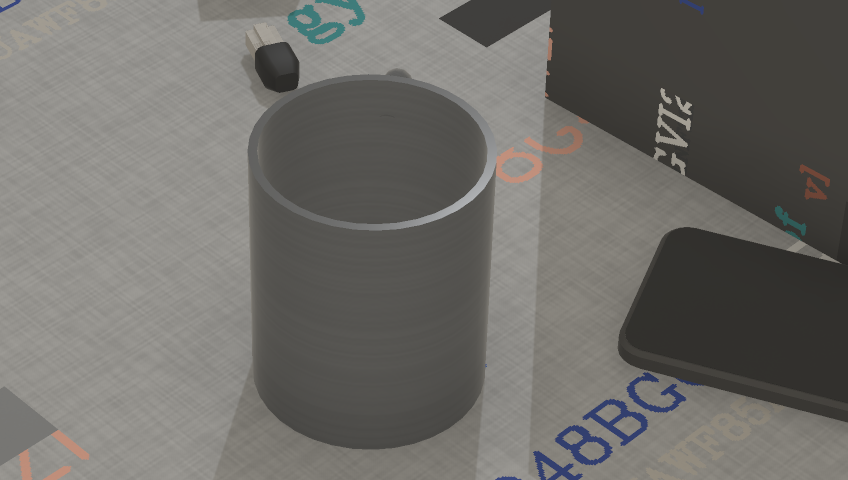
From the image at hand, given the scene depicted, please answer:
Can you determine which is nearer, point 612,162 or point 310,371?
point 310,371

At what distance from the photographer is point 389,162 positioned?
882mm

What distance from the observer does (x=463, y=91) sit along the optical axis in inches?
39.77

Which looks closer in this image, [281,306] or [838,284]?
[281,306]

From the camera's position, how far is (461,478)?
0.85 meters

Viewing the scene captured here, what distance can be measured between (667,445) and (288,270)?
0.462ft

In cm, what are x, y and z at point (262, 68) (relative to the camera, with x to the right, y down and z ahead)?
(-6.1, -6.4, 100.2)

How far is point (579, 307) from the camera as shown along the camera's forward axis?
91.9cm

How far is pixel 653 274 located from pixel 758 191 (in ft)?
0.19

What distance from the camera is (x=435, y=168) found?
34.48 inches

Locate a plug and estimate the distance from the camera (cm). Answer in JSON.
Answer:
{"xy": [273, 58], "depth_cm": 100.1}

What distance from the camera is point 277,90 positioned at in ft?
3.29

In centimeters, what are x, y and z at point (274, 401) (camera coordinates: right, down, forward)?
(-4.9, 5.3, 87.1)

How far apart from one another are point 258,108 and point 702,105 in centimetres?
16.9

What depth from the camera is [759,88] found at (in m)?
0.93

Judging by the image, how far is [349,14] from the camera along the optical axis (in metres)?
1.05

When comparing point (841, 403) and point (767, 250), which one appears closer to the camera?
point (841, 403)

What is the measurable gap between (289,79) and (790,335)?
0.726 feet
